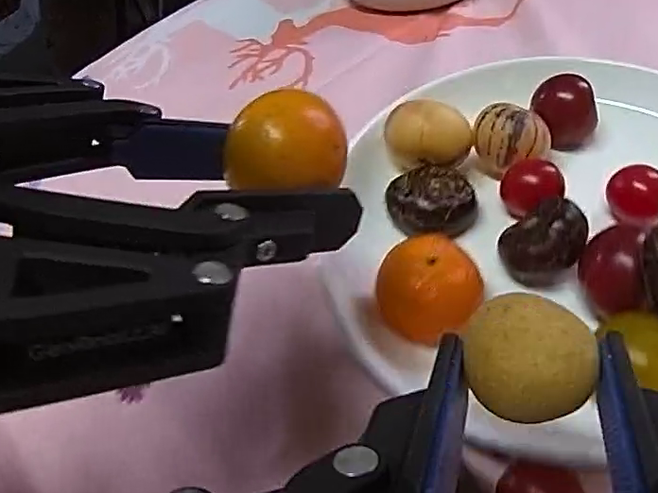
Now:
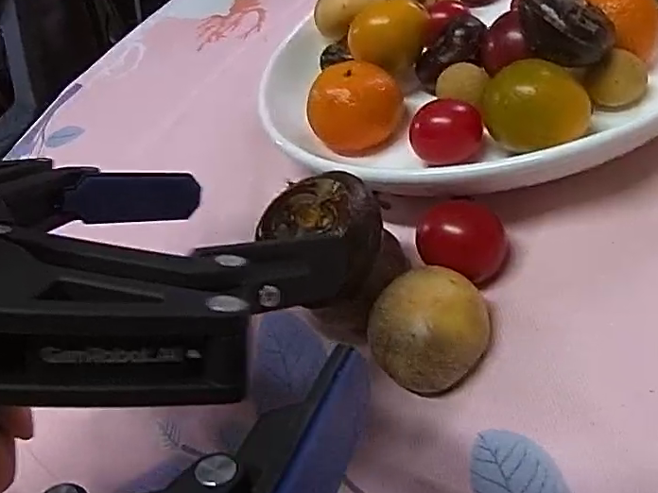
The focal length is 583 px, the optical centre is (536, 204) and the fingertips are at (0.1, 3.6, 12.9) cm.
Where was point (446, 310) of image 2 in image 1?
out of view
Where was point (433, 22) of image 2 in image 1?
[522, 185]
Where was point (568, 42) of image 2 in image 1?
out of view
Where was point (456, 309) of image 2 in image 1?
out of view
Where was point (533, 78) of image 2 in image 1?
[645, 341]
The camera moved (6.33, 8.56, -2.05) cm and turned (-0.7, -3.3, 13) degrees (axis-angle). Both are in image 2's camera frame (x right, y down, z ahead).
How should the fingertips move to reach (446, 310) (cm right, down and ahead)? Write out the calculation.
Same point in image 1: out of view, so can't triangulate
Depth ~ 17.8 cm
Right of the camera = (x - centre x) * depth / focal length = (446 - 536) * 17.8 / 583 = -2.7 cm
Down from the camera = (y - centre y) * depth / focal length = (310 - 204) * 17.8 / 583 = 3.2 cm
From the fingertips = (right, down, depth) - fingertips = (-2.7, 3.2, 17.8) - (0.1, 3.6, 12.9) = (-2.8, -0.4, 4.9) cm
Between the fingers? no
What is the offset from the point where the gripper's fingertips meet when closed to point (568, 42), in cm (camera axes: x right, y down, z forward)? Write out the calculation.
Same point in image 1: out of view, so can't triangulate
Depth ~ 22.2 cm
Right of the camera ~ 1.3 cm
Down from the camera ~ -6.3 cm
From the fingertips = (right, down, depth) - fingertips = (1.3, -6.3, 22.2) - (0.1, 3.6, 12.9) = (1.2, -9.9, 9.3) cm
Between the fingers? no
